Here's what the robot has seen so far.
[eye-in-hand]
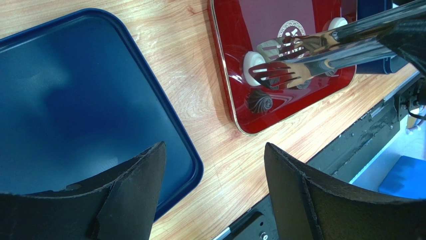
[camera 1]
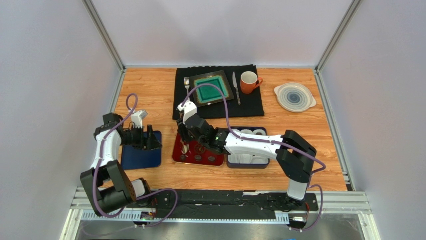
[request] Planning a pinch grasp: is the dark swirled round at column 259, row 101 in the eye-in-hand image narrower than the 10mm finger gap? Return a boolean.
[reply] false
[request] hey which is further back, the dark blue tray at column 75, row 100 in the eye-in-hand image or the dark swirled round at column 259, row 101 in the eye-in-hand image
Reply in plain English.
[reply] The dark swirled round is the farther one.
